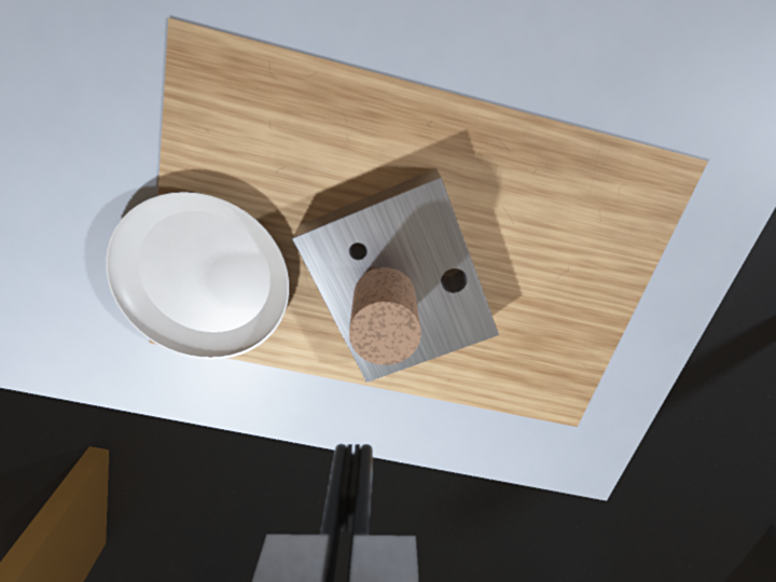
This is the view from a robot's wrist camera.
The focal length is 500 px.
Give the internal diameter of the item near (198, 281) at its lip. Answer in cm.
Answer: about 14.9 cm
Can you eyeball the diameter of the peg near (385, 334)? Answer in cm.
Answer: about 5.1 cm
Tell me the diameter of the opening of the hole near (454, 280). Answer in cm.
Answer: about 2.2 cm
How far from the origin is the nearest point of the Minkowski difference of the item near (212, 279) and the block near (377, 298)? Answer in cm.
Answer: about 1.9 cm
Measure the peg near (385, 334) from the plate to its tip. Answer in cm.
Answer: about 6.5 cm
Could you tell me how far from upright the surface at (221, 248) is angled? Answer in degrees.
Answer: about 90°
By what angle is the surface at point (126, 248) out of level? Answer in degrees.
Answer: about 35°
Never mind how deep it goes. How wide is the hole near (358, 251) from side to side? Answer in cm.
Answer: about 1.5 cm
